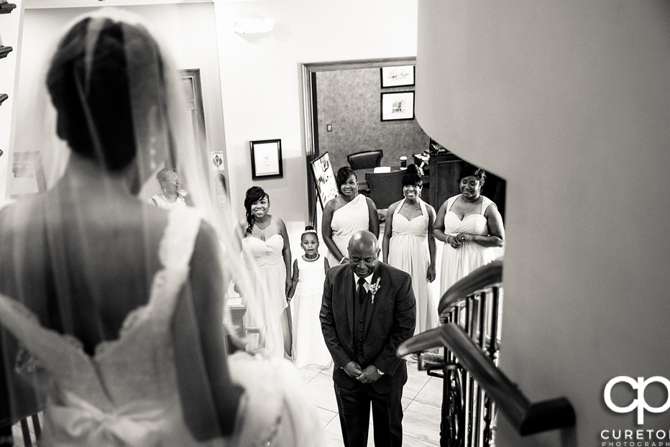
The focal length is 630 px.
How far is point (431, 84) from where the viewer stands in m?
2.24

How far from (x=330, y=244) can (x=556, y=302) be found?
14.5 feet

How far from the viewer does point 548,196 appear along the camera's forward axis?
1.49 m

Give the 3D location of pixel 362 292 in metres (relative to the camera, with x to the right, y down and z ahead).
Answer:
(0.17, 0.42, 3.85)

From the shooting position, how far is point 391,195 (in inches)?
389

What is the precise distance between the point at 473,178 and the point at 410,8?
2.40m

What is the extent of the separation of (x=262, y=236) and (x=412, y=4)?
3.22 m

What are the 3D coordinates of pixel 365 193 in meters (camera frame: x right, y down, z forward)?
(0.48, -0.47, 9.93)

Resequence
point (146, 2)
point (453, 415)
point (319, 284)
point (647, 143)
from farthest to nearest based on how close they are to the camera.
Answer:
1. point (319, 284)
2. point (146, 2)
3. point (453, 415)
4. point (647, 143)

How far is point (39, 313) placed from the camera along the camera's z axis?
1.26 metres

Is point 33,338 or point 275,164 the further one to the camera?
point 275,164

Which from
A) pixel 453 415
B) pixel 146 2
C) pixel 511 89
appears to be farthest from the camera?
pixel 146 2

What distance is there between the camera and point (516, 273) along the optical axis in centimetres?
168

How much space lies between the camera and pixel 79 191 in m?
1.23

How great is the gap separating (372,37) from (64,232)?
6.04 m

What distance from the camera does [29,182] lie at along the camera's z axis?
1.38 meters

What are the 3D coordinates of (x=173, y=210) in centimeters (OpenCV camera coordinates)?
(-32, -3, 124)

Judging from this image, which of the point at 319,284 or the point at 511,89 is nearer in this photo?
the point at 511,89

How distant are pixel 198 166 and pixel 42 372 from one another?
1.84 ft

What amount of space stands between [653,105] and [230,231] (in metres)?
0.97

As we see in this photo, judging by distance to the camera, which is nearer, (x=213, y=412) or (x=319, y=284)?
(x=213, y=412)

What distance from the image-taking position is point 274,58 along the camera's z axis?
263 inches

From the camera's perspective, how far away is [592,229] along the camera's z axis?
53.5 inches
